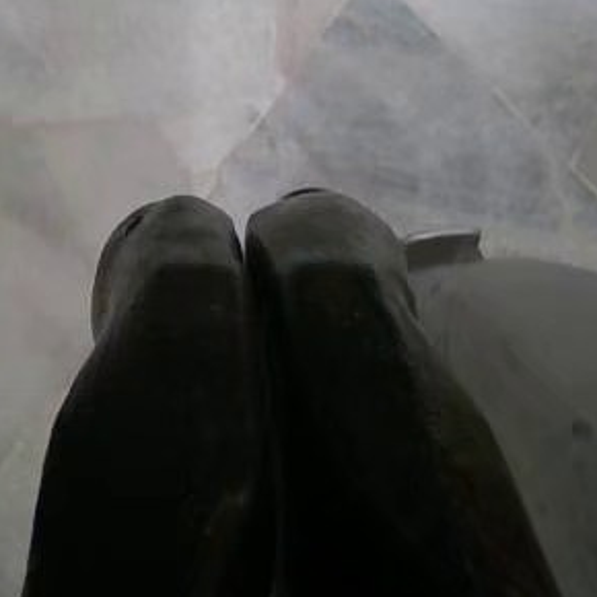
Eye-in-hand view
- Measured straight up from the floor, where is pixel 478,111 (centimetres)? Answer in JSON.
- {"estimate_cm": 0.0}
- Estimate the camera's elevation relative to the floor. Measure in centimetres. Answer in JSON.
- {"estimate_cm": 65.6}
